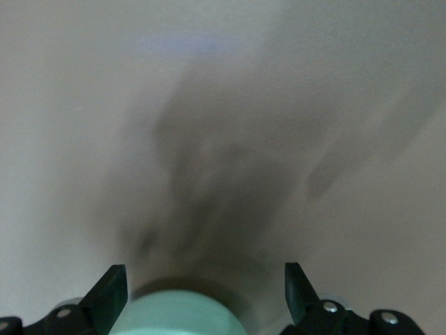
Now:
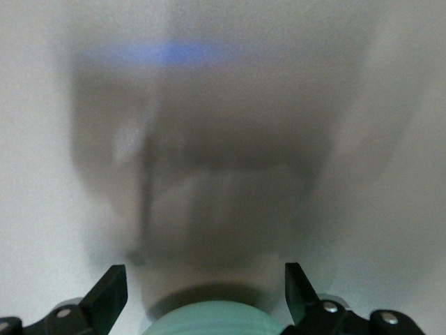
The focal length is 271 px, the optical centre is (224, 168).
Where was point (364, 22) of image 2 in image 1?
[347, 110]
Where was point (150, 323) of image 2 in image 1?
[132, 302]
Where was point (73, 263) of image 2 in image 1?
[93, 229]
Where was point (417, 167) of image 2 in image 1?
[370, 218]
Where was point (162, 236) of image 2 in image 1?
[170, 224]
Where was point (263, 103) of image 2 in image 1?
[272, 143]
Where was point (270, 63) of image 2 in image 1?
[283, 119]
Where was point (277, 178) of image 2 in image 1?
[269, 199]
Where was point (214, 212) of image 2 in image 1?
[216, 214]
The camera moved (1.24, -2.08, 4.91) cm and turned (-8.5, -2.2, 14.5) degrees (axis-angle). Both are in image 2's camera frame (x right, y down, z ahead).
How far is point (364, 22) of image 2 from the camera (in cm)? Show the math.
In image 1: (347, 110)
Lens distortion: small
Corrected for the turn = (347, 110) rotated by (8.5, 2.2, -14.5) degrees = (342, 32)
Shift in x = 342 - 364 = -22 px
Pixels from centre = 342 - 224 = 118 px
Depth = (focal length * move right - pixels from centre * move ahead) / shift = (271 * 1.24 - 118 * 4.91) / (-22) = (336.04 - 579.38) / (-22) = -243.34 / (-22) = 11.1 cm
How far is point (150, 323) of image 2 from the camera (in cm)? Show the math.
In image 1: (132, 302)
Lens distortion: small
Corrected for the turn = (132, 302) rotated by (8.5, 2.2, -14.5) degrees = (178, 270)
Shift in y = 270 - 323 = -53 px
Pixels from centre = 270 - 168 = 102 px
Depth = (focal length * move down - pixels from centre * move ahead) / shift = (271 * (-2.08) - 102 * 4.91) / (-53) = (-563.68 - 500.82) / (-53) = -1064.5 / (-53) = 20.1 cm
